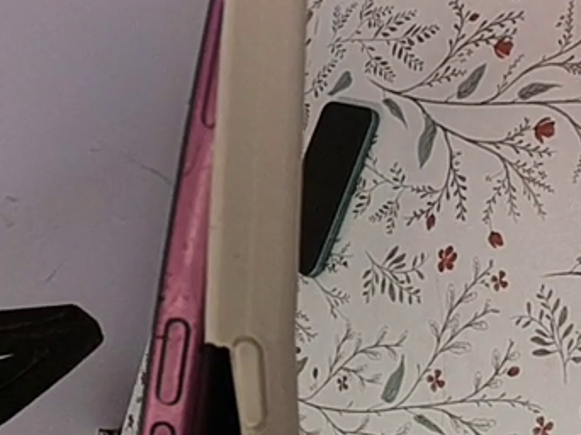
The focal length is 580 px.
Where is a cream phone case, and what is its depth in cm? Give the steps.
Location: (260, 65)
Edge pixels: (211, 226), (298, 227)
Apparent span = √((298 − 211)² + (227 − 226)²) = 87 px
Actual span ≈ 1.1 cm
Depth = focal length × actual span / apparent span = 580 × 1.1 / 87 = 7.3 cm
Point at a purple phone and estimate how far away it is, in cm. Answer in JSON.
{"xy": [179, 383], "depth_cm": 7.2}
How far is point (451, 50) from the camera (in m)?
0.409
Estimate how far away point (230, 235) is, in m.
0.073
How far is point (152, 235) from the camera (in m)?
0.750
